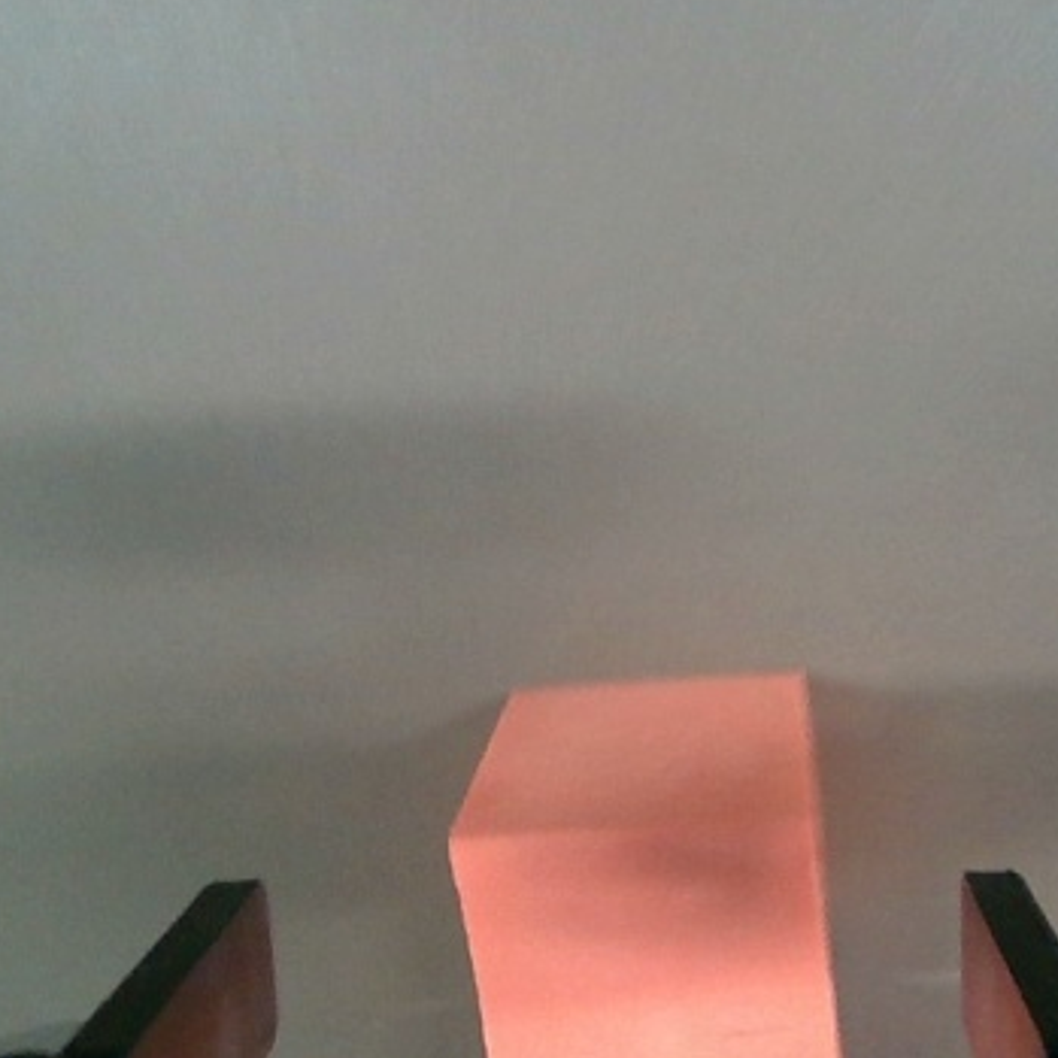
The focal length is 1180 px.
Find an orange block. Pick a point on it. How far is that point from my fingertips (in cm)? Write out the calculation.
Where the fingertips would meet: at (621, 892), depth ≈ 16.4 cm
Orange block: at (647, 898), depth ≈ 19.3 cm
Ahead = object depth - fingertip depth = 19.3 - 16.4 = 2.9 cm
Right of the fingertips ≈ 0.2 cm
Down from the fingertips ≈ 1.2 cm
Distance = √(ahead² + right² + down²) = √(2.9² + 0.2² + 1.2²) = 3.1 cm
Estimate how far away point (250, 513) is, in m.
0.24
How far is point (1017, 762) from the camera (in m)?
0.25
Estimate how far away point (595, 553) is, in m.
0.24
